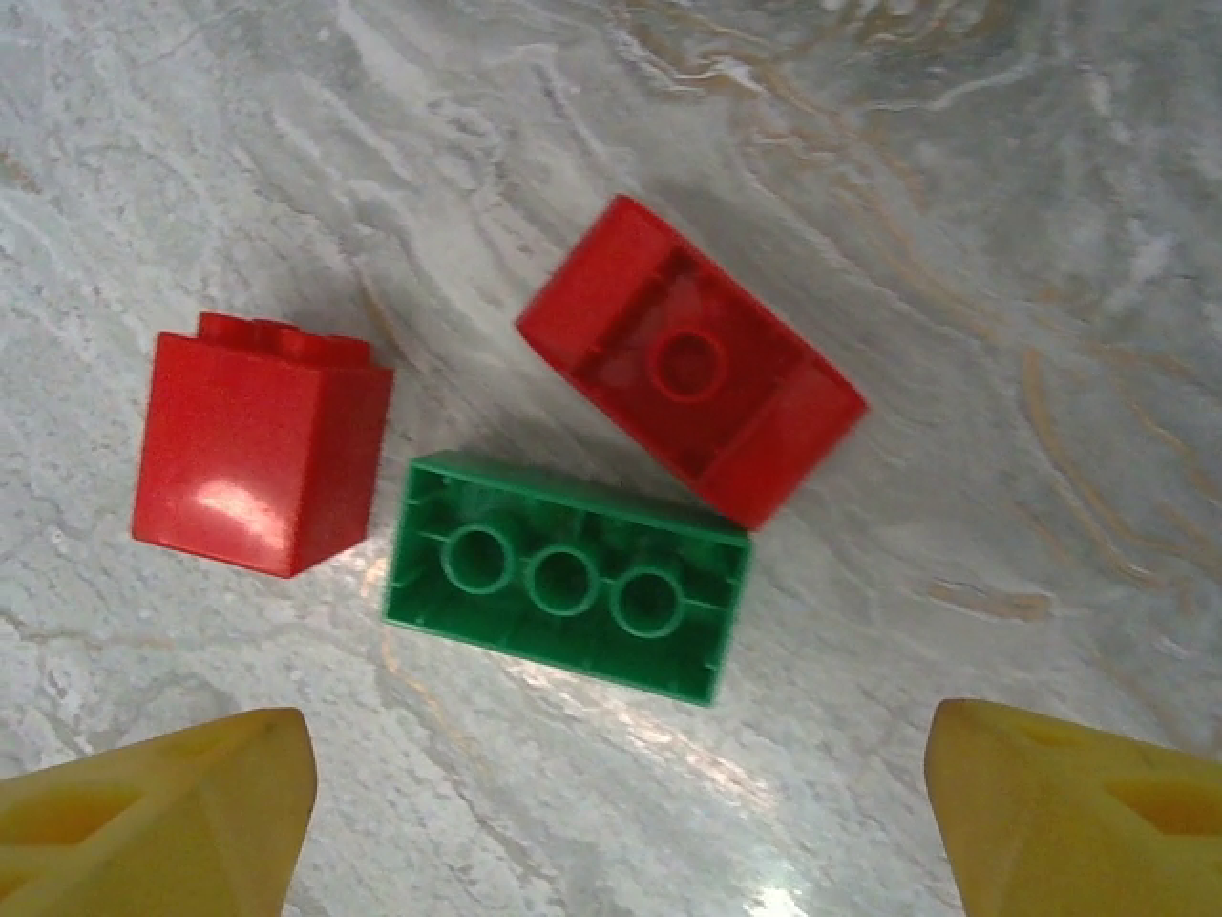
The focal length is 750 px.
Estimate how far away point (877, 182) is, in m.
0.143
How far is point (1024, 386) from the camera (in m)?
0.144
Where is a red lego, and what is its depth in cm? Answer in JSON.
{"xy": [638, 319], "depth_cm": 13.0}
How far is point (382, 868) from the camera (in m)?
0.171
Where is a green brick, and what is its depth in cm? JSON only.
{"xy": [537, 564], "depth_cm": 13.7}
